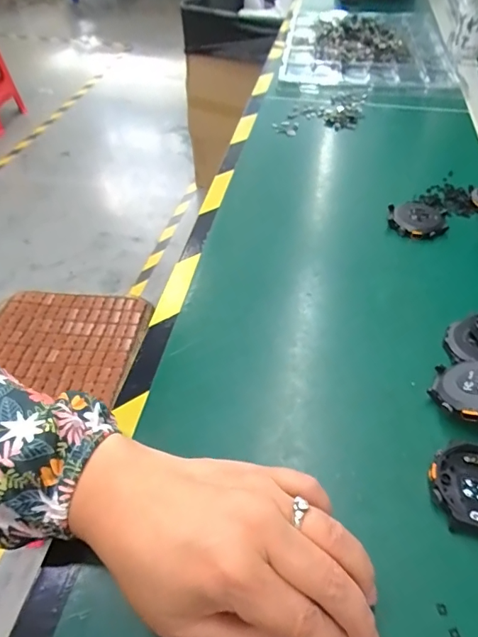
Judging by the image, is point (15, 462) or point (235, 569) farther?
point (15, 462)

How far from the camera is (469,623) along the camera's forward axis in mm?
213

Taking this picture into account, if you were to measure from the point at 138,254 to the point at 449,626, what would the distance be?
1.54 m

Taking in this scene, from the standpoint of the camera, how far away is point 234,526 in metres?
0.19

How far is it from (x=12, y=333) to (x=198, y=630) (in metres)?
0.73

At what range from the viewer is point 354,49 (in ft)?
2.58

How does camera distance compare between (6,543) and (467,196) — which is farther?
(467,196)

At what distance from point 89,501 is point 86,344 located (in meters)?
0.60

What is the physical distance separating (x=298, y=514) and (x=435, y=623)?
0.294 feet

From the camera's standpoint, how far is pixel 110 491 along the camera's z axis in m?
0.22

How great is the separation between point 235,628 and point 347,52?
0.86 m

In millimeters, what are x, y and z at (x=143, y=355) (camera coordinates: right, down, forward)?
(-70, 27, 329)

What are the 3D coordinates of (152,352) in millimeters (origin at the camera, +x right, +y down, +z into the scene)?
(-63, 25, 327)

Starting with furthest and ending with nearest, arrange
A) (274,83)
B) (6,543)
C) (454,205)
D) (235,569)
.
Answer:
(274,83), (454,205), (6,543), (235,569)

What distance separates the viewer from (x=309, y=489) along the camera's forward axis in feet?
0.72

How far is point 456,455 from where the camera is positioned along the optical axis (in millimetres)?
268

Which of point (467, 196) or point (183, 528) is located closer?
point (183, 528)

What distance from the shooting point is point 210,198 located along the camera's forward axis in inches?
18.96

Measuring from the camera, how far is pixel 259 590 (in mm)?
181

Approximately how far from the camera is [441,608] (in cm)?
21.9

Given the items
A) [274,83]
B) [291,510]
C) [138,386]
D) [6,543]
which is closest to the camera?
[291,510]

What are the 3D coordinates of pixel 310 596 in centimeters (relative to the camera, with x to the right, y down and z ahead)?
(3.0, 11.8, 18.8)

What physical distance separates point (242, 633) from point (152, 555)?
0.05m
